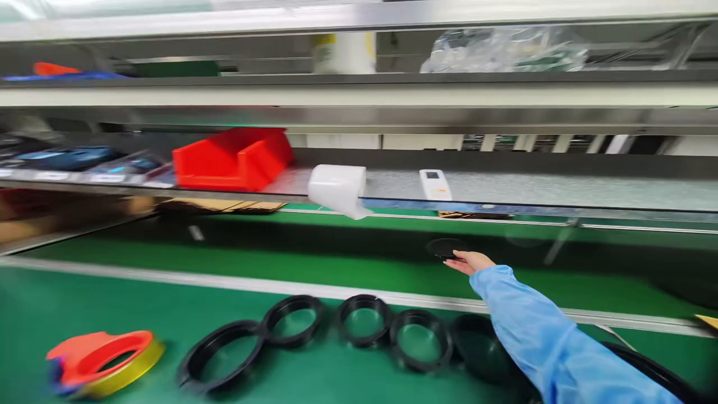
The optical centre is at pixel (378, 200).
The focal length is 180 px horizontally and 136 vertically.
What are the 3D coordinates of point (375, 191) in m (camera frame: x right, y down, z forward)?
(-0.007, -0.027, 0.412)

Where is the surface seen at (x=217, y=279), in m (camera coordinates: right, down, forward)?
(-0.482, 0.314, 0.535)

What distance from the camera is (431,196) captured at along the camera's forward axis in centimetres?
36.8

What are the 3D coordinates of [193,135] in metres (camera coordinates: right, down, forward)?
(-0.681, -0.313, 0.656)

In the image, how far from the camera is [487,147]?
91.86 inches

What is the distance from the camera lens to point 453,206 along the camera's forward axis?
0.360m

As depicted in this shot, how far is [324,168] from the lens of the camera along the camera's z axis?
36.6cm

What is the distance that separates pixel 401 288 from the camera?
598 mm

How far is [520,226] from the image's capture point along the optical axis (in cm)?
92.0

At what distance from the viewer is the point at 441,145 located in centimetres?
240.9

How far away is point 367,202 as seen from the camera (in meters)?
0.363

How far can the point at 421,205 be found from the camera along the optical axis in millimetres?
362

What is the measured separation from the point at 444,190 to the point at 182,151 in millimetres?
580
